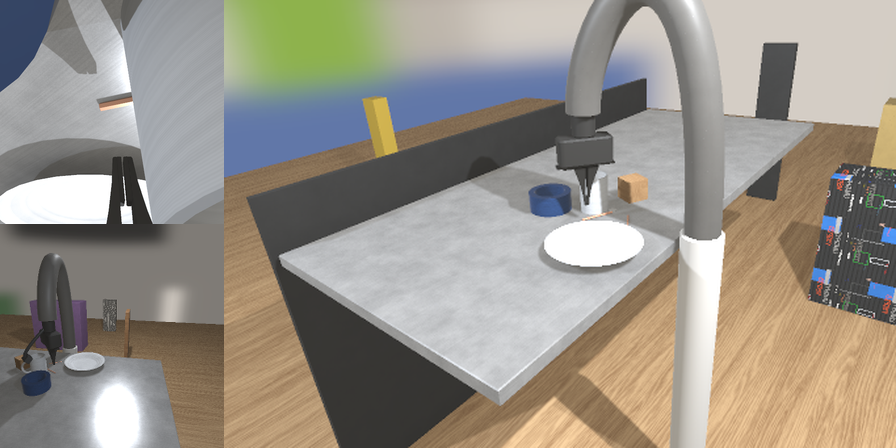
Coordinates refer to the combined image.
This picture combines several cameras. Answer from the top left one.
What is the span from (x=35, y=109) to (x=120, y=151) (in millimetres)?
79

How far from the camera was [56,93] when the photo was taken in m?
0.129

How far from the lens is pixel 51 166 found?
19.2 cm

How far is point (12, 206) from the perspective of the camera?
0.710 ft

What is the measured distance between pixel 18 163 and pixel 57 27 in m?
0.138

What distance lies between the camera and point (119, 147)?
0.174 metres

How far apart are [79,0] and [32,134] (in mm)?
104

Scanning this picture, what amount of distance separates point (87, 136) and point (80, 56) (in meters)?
0.071

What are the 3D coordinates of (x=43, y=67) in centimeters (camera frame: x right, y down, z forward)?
(-3.8, -2.5, 11.5)

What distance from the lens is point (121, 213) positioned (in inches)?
10.83

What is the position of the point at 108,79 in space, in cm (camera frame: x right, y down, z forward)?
(-0.2, -1.9, 12.3)

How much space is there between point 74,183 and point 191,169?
0.199 m

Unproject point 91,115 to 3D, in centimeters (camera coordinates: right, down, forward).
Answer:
(-1.4, 0.2, 14.5)

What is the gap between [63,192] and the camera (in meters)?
0.225

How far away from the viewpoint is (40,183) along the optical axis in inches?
7.41

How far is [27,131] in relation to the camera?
154 mm

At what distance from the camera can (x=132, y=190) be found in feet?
0.313

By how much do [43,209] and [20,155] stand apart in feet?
0.367
